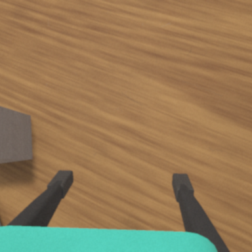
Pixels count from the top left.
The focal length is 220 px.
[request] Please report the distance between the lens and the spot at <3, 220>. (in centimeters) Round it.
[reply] 25 cm.
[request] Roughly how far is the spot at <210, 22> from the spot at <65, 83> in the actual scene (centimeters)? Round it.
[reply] 17 cm.
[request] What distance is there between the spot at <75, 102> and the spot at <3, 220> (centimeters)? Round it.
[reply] 15 cm.
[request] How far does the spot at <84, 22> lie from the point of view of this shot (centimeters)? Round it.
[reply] 27 cm.
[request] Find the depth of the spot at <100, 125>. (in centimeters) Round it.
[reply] 25 cm.
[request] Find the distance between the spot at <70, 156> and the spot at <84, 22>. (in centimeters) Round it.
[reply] 16 cm.
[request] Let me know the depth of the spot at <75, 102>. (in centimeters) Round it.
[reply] 26 cm.
